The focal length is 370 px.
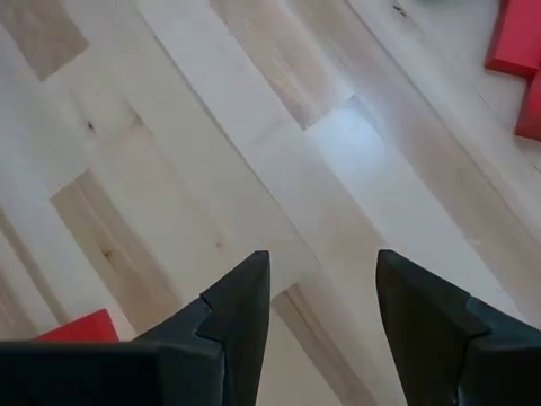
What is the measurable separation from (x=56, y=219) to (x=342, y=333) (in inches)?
8.54

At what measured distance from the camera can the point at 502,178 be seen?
231 millimetres

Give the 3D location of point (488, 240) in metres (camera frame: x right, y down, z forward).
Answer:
(0.143, 0.025, 0.231)

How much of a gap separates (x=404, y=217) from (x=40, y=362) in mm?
231

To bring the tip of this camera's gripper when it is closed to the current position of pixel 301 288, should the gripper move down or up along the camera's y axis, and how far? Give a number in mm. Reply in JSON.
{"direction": "down", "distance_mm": 38}

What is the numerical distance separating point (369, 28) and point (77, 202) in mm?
239

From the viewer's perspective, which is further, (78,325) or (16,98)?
(16,98)

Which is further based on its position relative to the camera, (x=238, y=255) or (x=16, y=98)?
(x=16, y=98)

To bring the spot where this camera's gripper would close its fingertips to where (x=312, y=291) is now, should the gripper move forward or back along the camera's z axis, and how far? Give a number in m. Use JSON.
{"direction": "forward", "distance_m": 0.135}

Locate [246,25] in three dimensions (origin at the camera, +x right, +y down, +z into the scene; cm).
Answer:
(-1.7, -12.5, 25.7)

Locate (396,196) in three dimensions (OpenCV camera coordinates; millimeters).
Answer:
(84, -4, 239)

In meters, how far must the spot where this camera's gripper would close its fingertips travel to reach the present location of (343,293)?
0.143

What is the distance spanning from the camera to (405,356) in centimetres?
8.5

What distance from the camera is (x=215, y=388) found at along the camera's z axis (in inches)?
2.39

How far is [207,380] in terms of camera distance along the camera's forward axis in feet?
0.187

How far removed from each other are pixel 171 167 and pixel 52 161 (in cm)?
9.0

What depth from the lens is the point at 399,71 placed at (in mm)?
243

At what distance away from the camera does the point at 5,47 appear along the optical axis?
0.279 m

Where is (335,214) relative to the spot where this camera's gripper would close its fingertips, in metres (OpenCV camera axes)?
(0.028, -0.011, 0.136)

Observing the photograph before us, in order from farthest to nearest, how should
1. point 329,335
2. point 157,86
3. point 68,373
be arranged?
point 157,86 > point 329,335 > point 68,373

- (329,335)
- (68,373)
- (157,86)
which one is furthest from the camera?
(157,86)

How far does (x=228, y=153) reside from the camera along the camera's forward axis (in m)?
0.255

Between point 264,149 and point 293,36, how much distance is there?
3.19 inches

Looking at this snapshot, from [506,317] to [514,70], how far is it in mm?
226

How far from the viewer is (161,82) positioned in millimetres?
263

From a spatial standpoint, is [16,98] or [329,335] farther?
[16,98]

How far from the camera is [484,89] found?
9.25 inches
